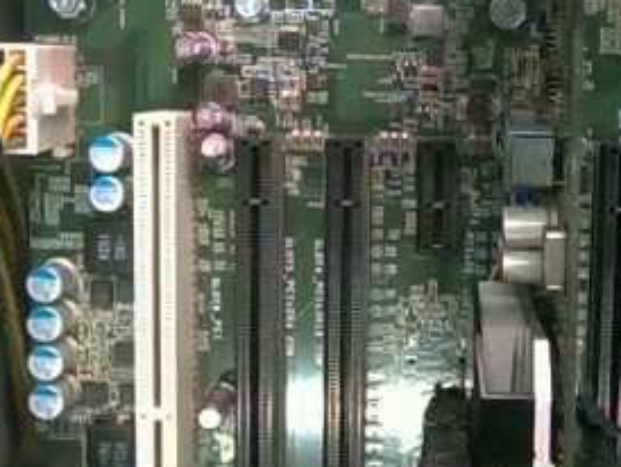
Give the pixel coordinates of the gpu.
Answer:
[511,391]

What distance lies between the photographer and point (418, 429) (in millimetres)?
216

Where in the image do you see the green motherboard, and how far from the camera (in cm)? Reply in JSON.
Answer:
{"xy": [406, 162], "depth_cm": 20.6}

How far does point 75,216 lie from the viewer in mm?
219

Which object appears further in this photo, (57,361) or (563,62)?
(57,361)

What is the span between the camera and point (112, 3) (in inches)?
8.26

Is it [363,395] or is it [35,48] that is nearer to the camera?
[35,48]

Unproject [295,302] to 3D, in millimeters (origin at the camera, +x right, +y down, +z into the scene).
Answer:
(-3, 16, 215)

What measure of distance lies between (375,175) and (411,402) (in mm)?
54

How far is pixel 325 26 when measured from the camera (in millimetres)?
204

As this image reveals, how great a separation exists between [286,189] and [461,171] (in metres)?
0.041

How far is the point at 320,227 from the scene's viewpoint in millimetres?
211

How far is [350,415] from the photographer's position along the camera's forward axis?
0.218 metres

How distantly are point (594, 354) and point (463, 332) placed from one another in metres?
0.031

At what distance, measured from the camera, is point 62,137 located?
0.685 feet

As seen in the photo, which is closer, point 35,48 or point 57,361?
point 35,48

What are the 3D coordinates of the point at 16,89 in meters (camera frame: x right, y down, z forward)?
(-0.058, -0.029, 0.191)

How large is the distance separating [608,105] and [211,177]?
9.3cm

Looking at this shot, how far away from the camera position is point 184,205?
209mm
